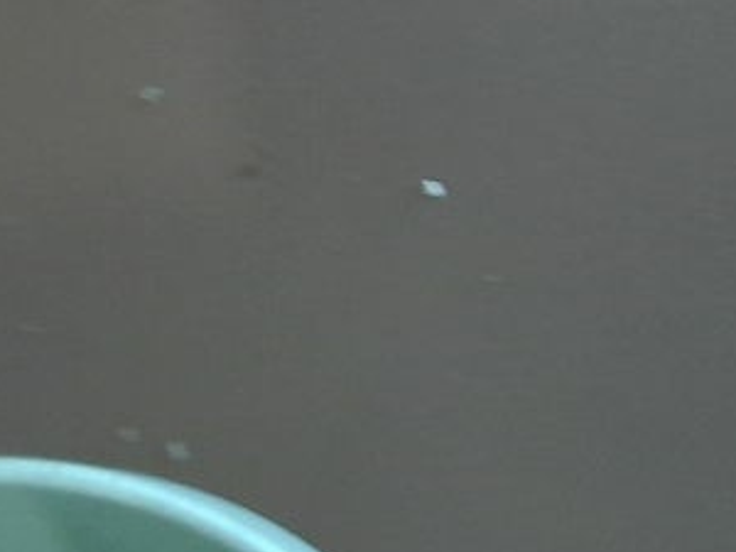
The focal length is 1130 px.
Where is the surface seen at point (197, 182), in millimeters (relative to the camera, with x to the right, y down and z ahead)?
(-34, -18, 229)

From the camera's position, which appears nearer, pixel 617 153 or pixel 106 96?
pixel 617 153

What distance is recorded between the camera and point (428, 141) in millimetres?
219

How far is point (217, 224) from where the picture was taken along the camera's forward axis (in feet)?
0.747

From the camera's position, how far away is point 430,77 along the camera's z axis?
219 millimetres

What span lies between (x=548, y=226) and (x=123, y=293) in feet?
0.283

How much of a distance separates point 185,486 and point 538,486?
7.1 cm

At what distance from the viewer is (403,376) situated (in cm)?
21.8

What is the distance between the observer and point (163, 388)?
22.9 centimetres

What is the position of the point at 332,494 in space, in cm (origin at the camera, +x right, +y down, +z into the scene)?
(-0.7, 4.3, 22.0)

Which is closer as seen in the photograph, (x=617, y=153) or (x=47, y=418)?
(x=617, y=153)

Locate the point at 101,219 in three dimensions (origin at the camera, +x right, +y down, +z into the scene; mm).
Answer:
(-54, -11, 234)

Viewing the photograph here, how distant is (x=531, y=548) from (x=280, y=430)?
0.054 meters

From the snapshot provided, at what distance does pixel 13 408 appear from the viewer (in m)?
0.237

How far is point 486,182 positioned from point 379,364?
40 mm

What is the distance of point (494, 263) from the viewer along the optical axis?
21.4 cm

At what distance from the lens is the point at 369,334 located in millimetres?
219

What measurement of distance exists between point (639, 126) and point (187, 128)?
8.9cm

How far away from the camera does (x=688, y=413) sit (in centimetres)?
20.5

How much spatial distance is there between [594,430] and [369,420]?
4.3 cm

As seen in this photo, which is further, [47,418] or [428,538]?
[47,418]
